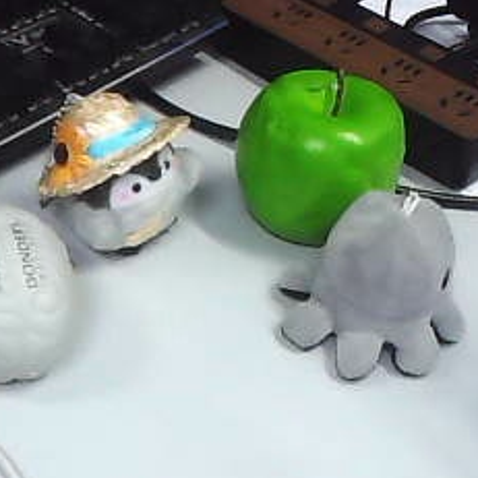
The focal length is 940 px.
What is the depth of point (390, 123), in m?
0.43
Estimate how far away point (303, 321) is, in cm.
40.9
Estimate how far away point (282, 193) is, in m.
0.43
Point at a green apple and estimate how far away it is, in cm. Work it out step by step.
Location: (321, 143)
Edges: (246, 204), (386, 91)
Apparent size = sqrt((386 - 246)^2 + (204 - 91)^2) = 180 px
True size: about 8.4 cm
Depth = focal length * true size / apparent size = 940 * 8.4 / 180 = 43.9 cm
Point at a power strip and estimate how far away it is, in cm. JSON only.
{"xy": [468, 114], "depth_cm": 51.2}
